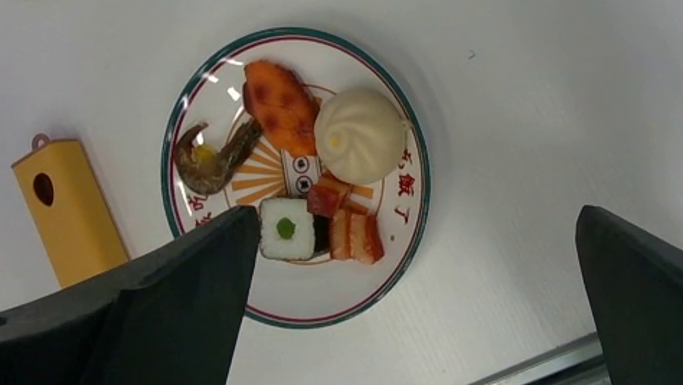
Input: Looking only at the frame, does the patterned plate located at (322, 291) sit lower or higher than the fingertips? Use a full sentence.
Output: The patterned plate located at (322, 291) is lower in the frame.
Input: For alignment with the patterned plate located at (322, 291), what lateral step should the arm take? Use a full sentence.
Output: With respect to the gripper tips, the lateral displacement of the patterned plate is 6.6 centimetres to the left.
